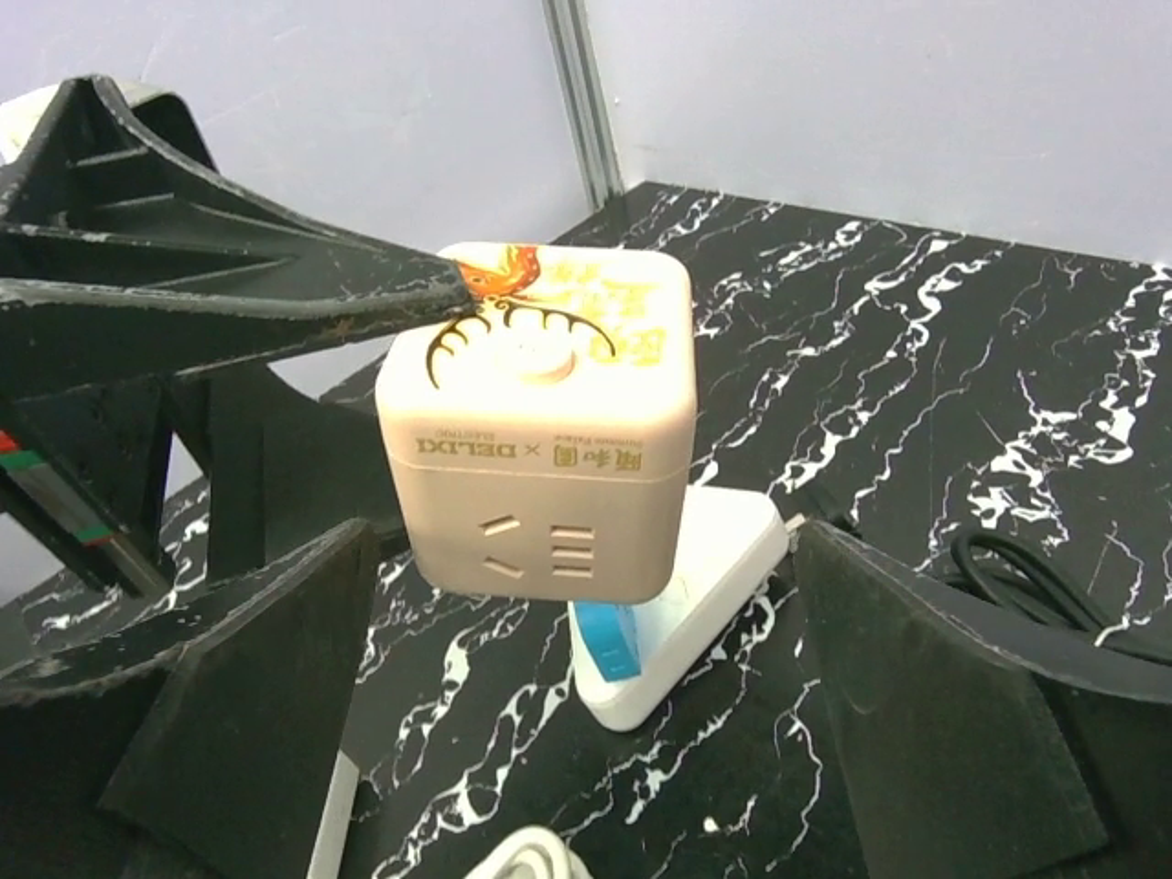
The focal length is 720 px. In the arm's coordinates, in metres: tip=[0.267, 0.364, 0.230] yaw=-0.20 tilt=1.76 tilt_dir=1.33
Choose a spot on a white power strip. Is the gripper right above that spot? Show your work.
White power strip: at (531, 852)
Where the gripper would land: (584, 540)
Offset right in the image ≈ -0.064 m
Offset up in the image ≈ 0.013 m (measured in the arm's xy plane; from this camera angle, the point appears below the landing spot)
Image right, in the arm's axes = (cos(yaw), sin(yaw)) = (cos(-0.20), sin(-0.20)) = (0.980, -0.199)
Image up, in the arm's axes = (-sin(yaw), cos(yaw)) = (0.199, 0.980)
Move = offset right * image right + offset up * image up = -0.064 * (0.980, -0.199) + 0.013 * (0.199, 0.980) = (-0.060, 0.025) m
Goal = tip + move = (0.267, 0.364) + (-0.060, 0.025) = (0.207, 0.389) m
Length of the move = sqrt((-0.060)^2 + 0.025^2) = 0.065 m
Lined up (within 0.02 m)? 0.065 >= 0.02, so no
